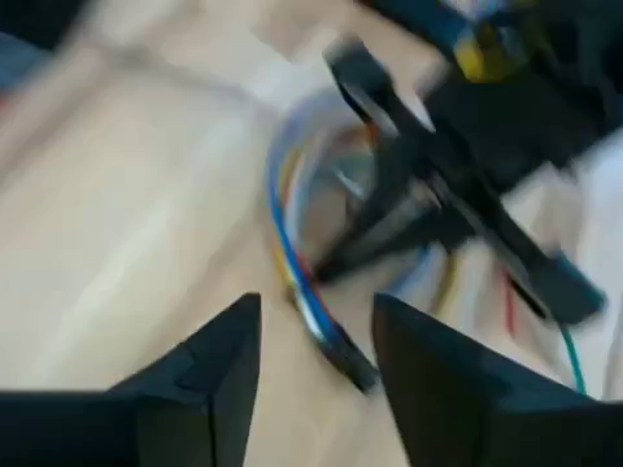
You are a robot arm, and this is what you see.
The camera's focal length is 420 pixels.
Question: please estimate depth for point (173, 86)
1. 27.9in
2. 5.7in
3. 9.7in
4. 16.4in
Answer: 3

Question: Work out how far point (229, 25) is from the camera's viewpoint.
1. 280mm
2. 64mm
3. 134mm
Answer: 1

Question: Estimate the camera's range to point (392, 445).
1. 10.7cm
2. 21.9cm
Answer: 2

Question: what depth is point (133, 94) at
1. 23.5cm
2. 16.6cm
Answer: 1

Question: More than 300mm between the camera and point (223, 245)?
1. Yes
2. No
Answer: 2

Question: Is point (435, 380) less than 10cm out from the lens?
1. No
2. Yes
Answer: 2

